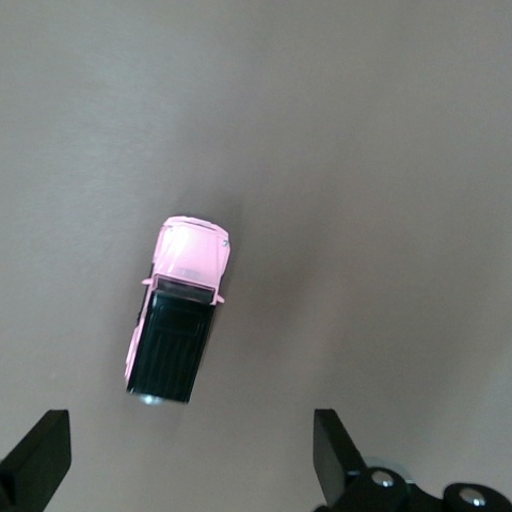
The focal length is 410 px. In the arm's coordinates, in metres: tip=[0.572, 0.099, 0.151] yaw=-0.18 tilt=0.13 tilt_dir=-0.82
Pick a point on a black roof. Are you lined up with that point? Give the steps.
Black roof: pixel (176, 309)
Where the gripper would land: (185, 328)
Offset right in the image ≈ -0.005 m
Offset up in the image ≈ 0.013 m
Image right, in the arm's axes = (cos(yaw), sin(yaw)) = (cos(-0.18), sin(-0.18)) = (0.984, -0.179)
Image up, in the arm's axes = (-sin(yaw), cos(yaw)) = (0.179, 0.984)
Move = offset right × image right + offset up × image up = -0.005 × (0.984, -0.179) + 0.013 × (0.179, 0.984) = (-0.003, 0.014) m
Goal = tip + move = (0.572, 0.099) + (-0.003, 0.014) = (0.569, 0.113) m
Distance to move = √((-0.003)² + 0.014²) = 0.014 m
Lined up (within 0.02 m)? 0.014 < 0.02, so yes
